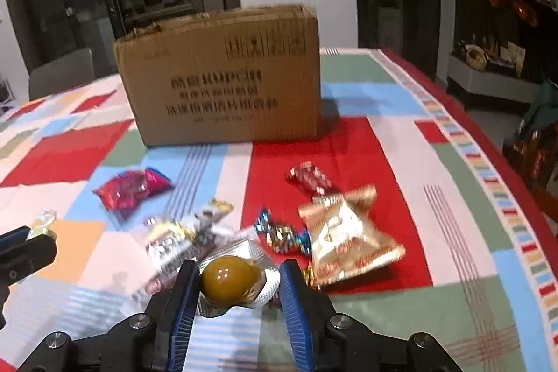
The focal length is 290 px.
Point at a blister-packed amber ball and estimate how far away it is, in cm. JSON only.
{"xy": [228, 277], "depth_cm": 11.1}
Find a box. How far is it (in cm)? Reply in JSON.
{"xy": [238, 75], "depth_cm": 29.2}
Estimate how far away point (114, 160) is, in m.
0.378
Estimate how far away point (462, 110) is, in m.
0.349
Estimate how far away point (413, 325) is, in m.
0.156
